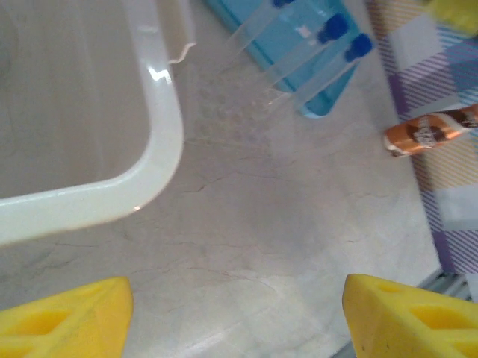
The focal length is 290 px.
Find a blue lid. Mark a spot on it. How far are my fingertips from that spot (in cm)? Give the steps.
Where the fingertips would meet: at (237, 290), depth ≈ 9.3 cm
Blue lid: at (336, 27), depth ≈ 20.6 cm
Ahead = object depth - fingertip depth = 20.6 - 9.3 = 11.3 cm
Right of the fingertips ≈ 7.1 cm
Down from the fingertips ≈ -14.3 cm
Distance = √(ahead² + right² + down²) = √(11.3² + 7.1² + (-14.3)²) = 19.6 cm
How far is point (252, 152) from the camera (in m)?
0.350
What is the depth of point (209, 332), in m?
0.280
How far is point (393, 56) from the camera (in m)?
0.631
